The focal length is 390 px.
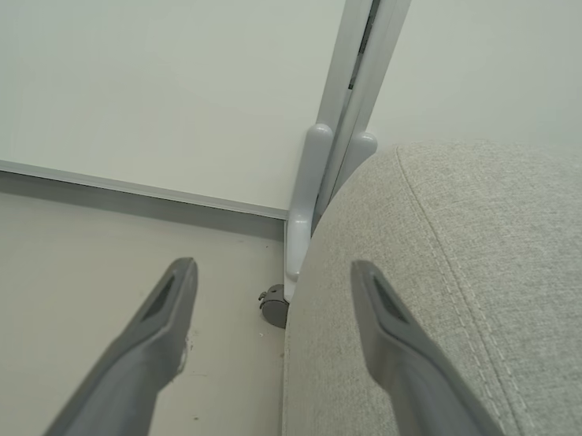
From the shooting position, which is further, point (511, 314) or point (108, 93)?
point (108, 93)

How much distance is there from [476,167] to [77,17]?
20.64 inches

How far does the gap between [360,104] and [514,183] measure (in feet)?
1.191

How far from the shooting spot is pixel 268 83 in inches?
21.78

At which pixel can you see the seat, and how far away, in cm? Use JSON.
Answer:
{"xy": [543, 311], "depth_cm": 16.1}

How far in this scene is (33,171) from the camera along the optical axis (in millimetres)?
622

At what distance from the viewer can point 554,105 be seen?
0.571 m

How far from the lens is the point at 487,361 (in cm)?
15.1

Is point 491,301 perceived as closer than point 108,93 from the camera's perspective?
Yes

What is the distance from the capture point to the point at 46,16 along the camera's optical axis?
49.7cm

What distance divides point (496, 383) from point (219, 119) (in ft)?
1.697

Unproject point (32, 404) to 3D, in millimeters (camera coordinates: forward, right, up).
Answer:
(385, -283, -204)

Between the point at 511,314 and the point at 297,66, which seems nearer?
the point at 511,314

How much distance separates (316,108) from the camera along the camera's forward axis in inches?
22.58

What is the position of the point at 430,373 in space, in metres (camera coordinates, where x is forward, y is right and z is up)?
(0.075, 0.027, -0.030)

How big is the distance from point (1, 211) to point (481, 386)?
748 mm

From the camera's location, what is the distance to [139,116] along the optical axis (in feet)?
1.884

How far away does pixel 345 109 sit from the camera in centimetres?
58.5
